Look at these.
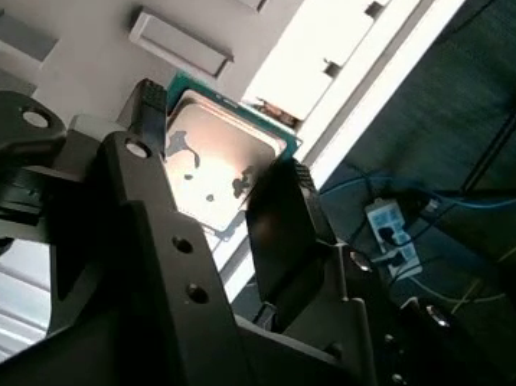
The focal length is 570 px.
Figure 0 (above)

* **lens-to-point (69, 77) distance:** 323 mm
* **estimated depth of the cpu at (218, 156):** 150 mm
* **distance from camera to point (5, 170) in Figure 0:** 94 mm
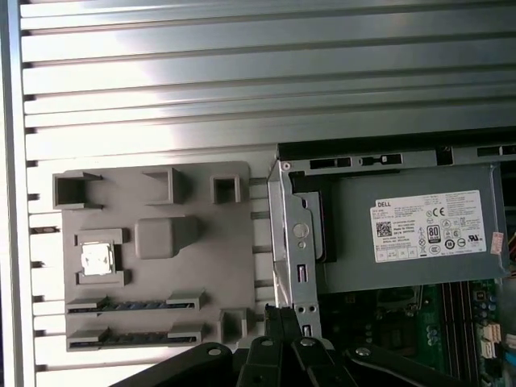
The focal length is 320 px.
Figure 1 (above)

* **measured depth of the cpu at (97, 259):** 352 mm
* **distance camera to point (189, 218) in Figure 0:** 97 mm
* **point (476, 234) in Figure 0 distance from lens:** 1450 mm
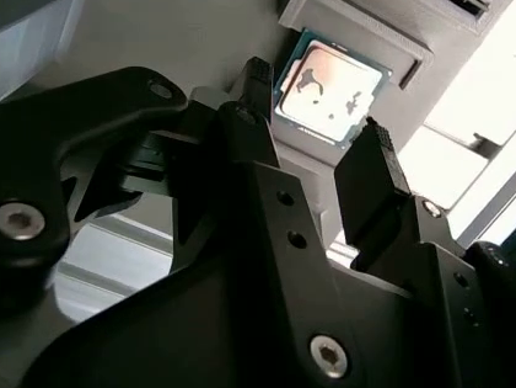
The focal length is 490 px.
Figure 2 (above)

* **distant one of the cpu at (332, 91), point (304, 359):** The cpu at (332, 91)
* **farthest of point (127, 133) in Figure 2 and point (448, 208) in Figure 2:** Point (448, 208) in Figure 2
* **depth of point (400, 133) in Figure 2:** 205 mm
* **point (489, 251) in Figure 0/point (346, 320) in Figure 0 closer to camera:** Point (346, 320) in Figure 0
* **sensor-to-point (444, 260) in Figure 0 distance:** 1467 mm
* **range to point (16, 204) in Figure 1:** 374 mm
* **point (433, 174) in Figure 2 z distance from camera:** 223 mm
